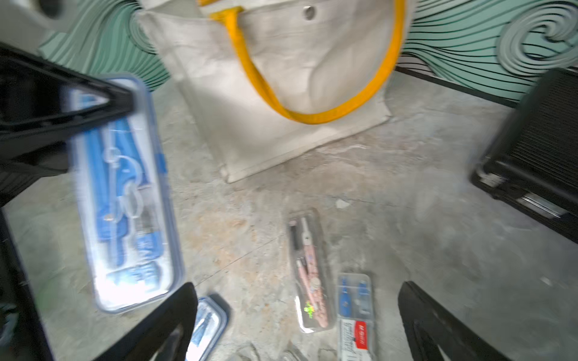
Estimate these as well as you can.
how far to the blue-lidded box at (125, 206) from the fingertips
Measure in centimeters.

Around 14.6 centimeters, I'd say.

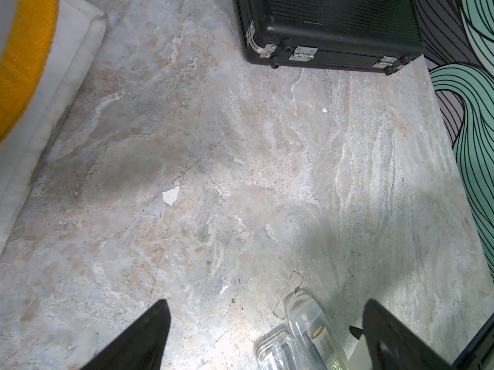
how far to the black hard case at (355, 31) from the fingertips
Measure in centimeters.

Around 33.0 centimeters, I'd say.

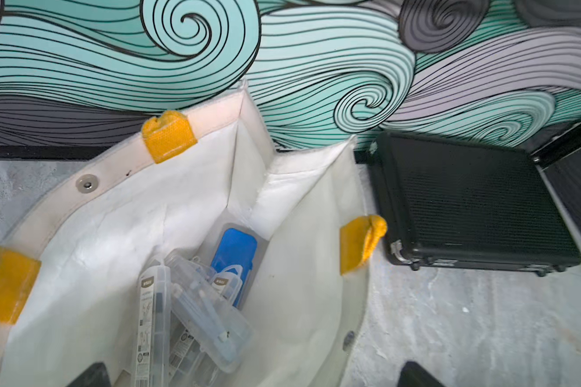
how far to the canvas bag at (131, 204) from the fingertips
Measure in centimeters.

Around 19.9 centimeters, I'd say.

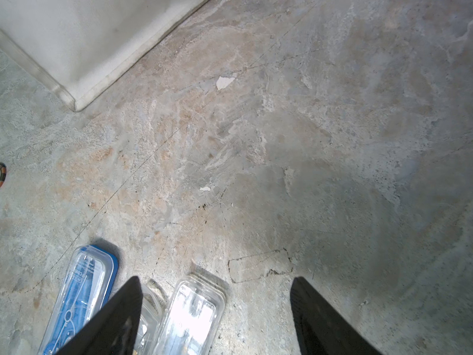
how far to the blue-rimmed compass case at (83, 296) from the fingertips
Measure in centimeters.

Around 17.7 centimeters, I'd say.

